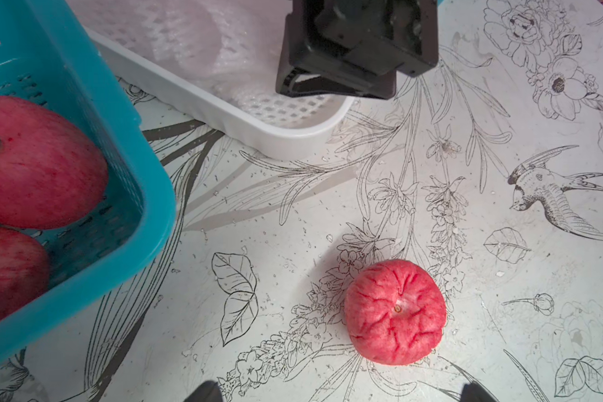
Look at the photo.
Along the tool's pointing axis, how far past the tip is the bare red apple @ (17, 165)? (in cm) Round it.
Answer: 10 centimetres
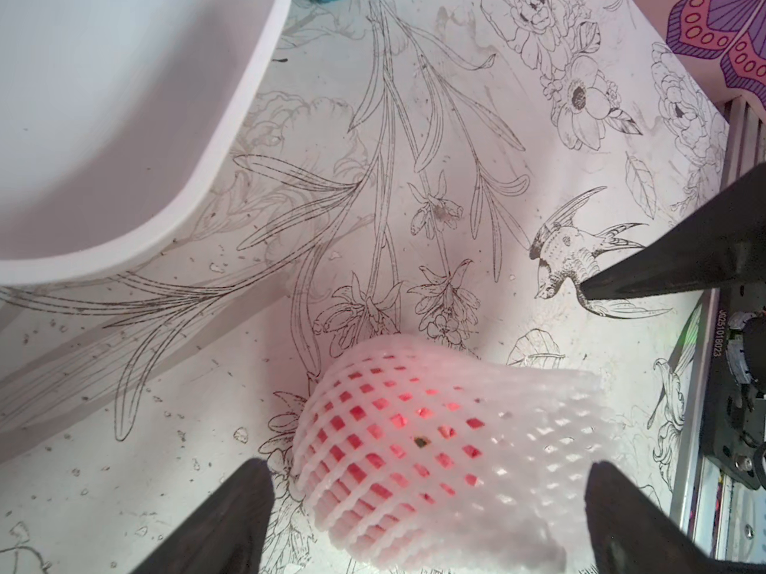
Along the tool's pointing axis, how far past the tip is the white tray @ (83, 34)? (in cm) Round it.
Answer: 13 centimetres
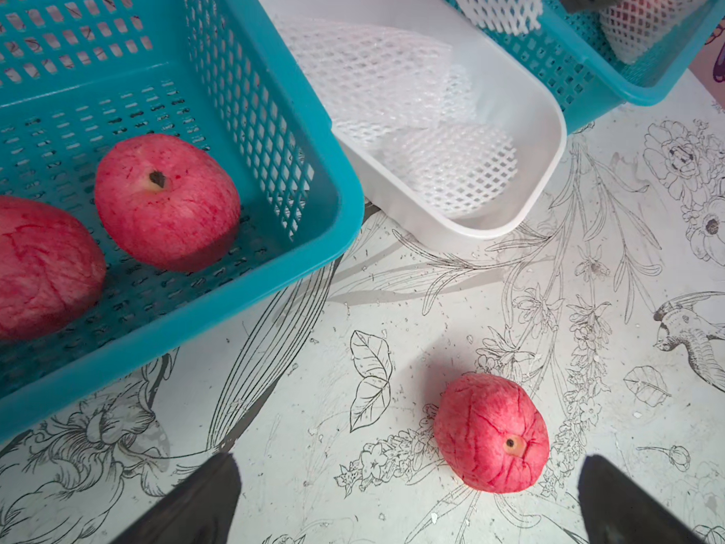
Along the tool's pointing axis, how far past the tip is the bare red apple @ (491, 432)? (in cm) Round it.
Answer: 8 centimetres
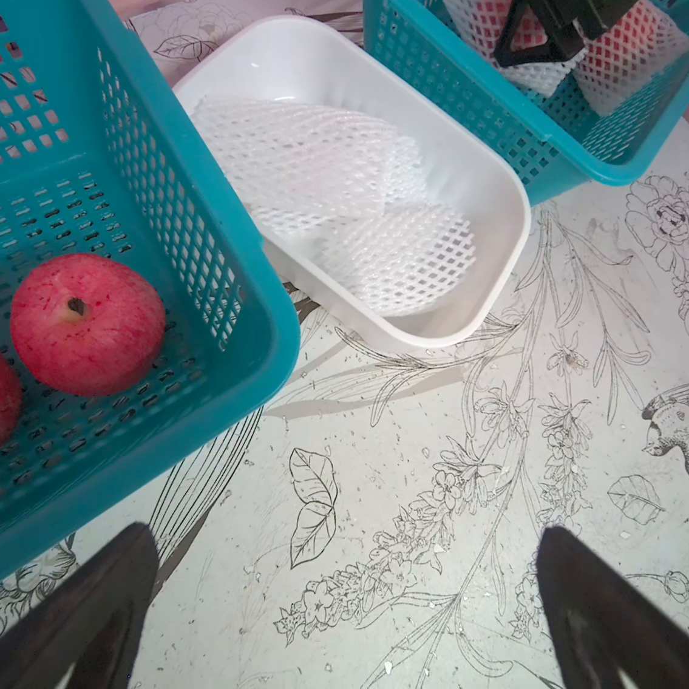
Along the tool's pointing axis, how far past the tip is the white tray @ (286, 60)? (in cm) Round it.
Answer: 31 centimetres
